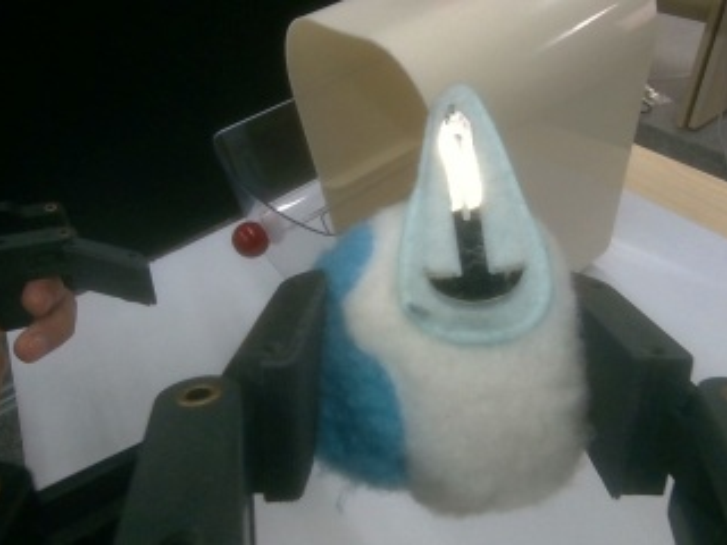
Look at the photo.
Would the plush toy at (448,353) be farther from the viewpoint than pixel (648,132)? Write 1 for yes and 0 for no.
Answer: 0
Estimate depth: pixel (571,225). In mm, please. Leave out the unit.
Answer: 297
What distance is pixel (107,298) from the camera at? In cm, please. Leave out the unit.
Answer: 43.9
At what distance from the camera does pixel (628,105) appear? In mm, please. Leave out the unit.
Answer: 265
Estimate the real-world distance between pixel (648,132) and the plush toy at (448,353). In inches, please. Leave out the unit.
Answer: 74.5
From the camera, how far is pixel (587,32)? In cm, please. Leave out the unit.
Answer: 22.2
